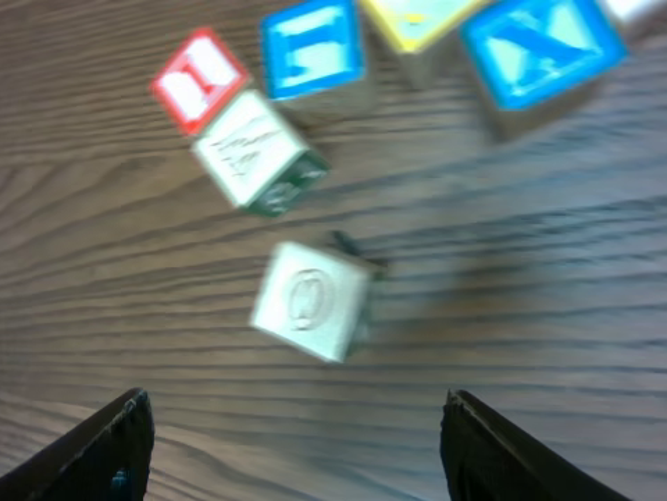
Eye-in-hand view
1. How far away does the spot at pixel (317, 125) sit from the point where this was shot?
around 6.8 in
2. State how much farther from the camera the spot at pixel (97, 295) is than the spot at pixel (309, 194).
around 1.2 in
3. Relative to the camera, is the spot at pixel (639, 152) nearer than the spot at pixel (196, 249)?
yes
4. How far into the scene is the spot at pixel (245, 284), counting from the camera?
around 7.2 in
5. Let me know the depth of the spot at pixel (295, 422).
around 6.8 in
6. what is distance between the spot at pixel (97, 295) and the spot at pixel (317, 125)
around 5.2 in
